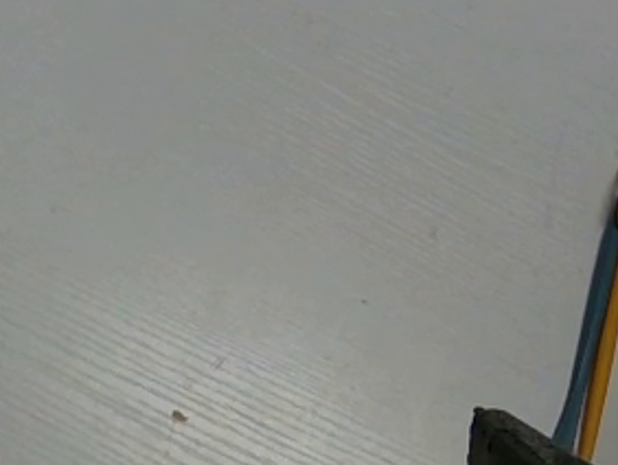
1. Work out how far pixel 288,398 is from pixel 367,400.
(1) 0.8 centimeters (2) 3.6 centimeters (3) 1.3 centimeters (4) 2.2 centimeters
(2)
2. What distance separates pixel 279,308 from pixel 568,115?
(1) 10.7 centimeters (2) 19.5 centimeters
(2)
3. What distance separates pixel 358,196 from the camera?
(1) 41.9 centimeters (2) 81.0 centimeters
(1)
4. depth of pixel 279,308
(1) 38.8 centimeters (2) 64.9 centimeters
(1)
5. Depth reading at pixel 367,400?
(1) 19.6 centimeters (2) 38.3 centimeters
(2)
6. Pick the farther one: pixel 288,398 or pixel 557,64.
(1) pixel 288,398 (2) pixel 557,64
(2)
7. What's the distance between pixel 5,93 and pixel 358,196?
(1) 17.0 centimeters (2) 10.4 centimeters
(1)
8. Is pixel 5,93 farther from the camera than pixel 568,115?
(1) Yes (2) No
(2)
